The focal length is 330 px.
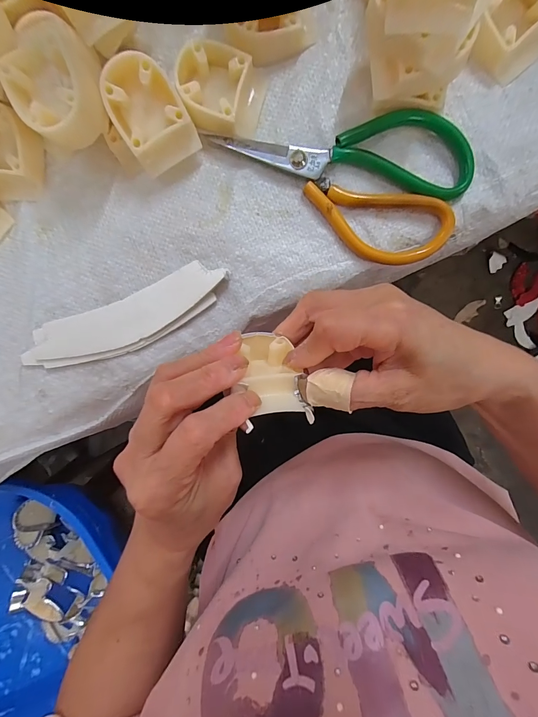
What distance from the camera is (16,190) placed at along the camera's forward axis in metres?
0.25

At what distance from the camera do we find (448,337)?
163 mm

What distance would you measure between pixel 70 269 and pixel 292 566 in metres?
0.27

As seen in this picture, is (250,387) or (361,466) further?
(361,466)

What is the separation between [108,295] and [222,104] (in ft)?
0.53

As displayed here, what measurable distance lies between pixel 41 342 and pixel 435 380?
0.924 ft

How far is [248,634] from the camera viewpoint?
17.4 cm

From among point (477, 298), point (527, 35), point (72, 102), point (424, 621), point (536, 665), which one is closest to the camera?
point (536, 665)

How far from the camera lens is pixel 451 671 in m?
0.14

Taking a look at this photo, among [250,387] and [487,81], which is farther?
[487,81]

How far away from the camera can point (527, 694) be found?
0.13 m

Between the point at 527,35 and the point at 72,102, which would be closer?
the point at 72,102

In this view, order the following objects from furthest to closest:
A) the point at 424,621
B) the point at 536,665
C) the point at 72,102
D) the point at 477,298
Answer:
1. the point at 477,298
2. the point at 72,102
3. the point at 424,621
4. the point at 536,665

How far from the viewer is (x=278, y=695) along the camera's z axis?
14.6 centimetres

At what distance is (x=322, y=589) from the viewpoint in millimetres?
183

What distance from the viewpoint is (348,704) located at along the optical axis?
144 mm

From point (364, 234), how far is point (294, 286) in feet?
0.22

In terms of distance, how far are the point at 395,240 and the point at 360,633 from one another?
249 millimetres

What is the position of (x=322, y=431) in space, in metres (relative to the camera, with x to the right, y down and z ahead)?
(0.061, 0.084, 0.375)

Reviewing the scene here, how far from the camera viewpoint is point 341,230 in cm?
24.4

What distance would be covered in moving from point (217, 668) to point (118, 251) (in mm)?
273

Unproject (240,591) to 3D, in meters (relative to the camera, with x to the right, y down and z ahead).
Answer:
(-0.018, 0.147, 0.206)

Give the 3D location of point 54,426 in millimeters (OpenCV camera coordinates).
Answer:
(-180, 57, 275)
